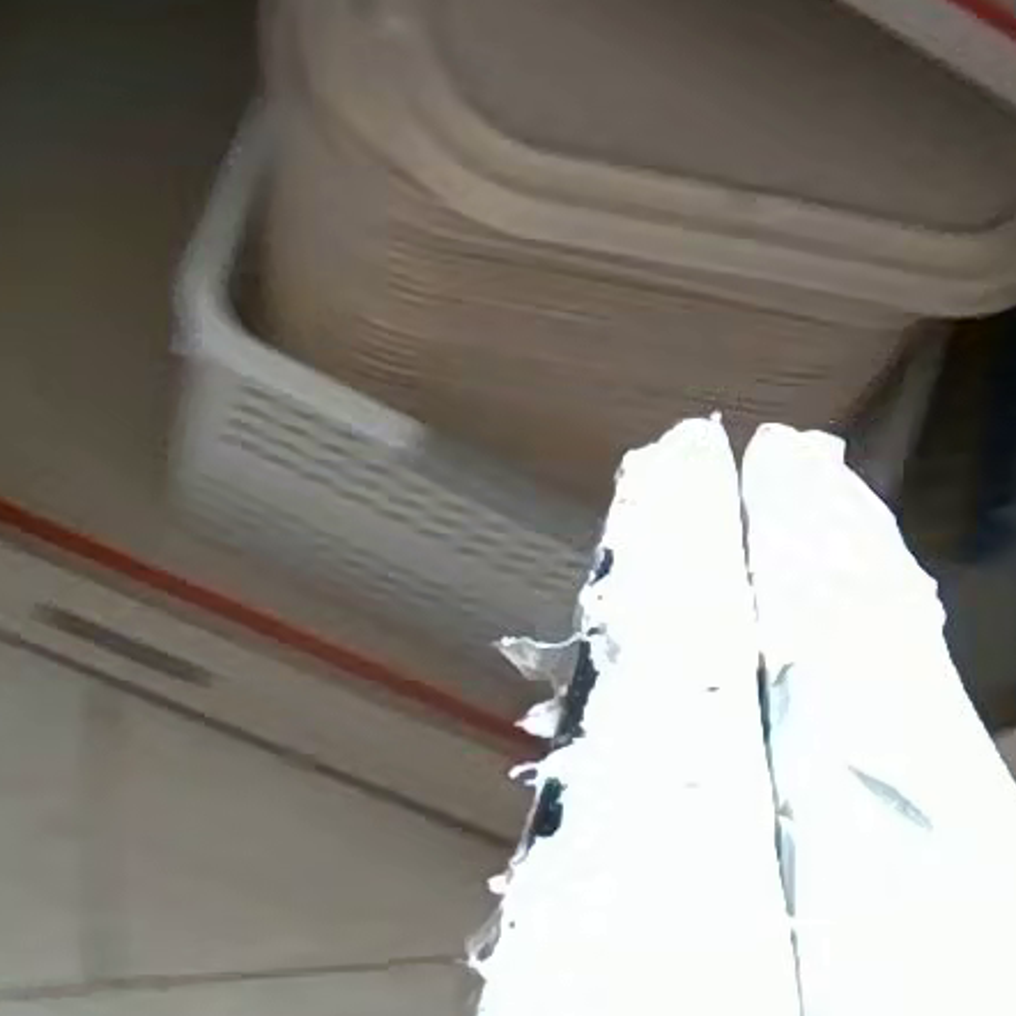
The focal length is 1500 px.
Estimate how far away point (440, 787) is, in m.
0.69
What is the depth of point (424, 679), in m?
0.68
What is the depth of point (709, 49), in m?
0.44
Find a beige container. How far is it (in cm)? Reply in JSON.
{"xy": [644, 191], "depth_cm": 42.6}
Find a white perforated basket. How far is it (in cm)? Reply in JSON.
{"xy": [318, 479], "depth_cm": 58.5}
